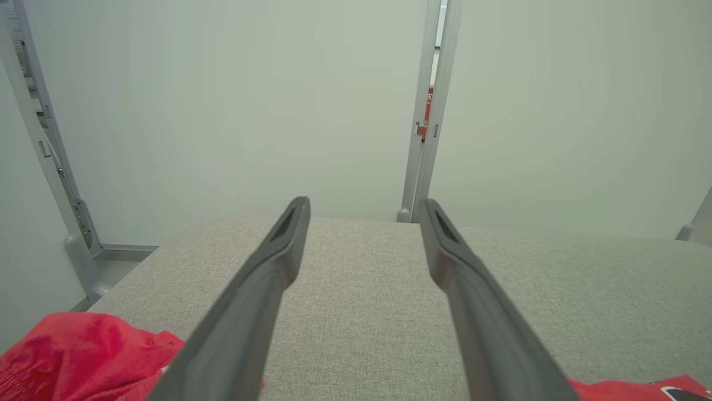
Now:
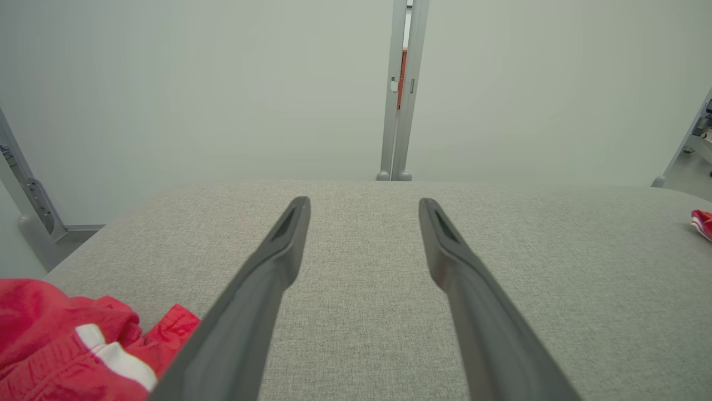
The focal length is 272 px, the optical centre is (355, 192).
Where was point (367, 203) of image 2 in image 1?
[393, 247]
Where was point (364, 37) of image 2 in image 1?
[392, 85]
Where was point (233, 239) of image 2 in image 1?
hidden
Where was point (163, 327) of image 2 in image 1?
hidden
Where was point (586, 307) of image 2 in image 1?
[606, 370]
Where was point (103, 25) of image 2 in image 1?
[158, 67]
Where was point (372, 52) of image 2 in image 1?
[399, 99]
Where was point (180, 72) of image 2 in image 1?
[223, 111]
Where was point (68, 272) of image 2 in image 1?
[121, 301]
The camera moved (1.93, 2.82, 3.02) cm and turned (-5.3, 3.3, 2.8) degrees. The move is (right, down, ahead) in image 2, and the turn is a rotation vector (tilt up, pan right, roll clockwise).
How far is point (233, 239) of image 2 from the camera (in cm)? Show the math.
Match in image 1: hidden, so can't triangulate
Depth ≈ 31.9 cm
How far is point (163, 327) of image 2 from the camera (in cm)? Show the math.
Match in image 1: hidden, so can't triangulate
Depth ≈ 20.9 cm
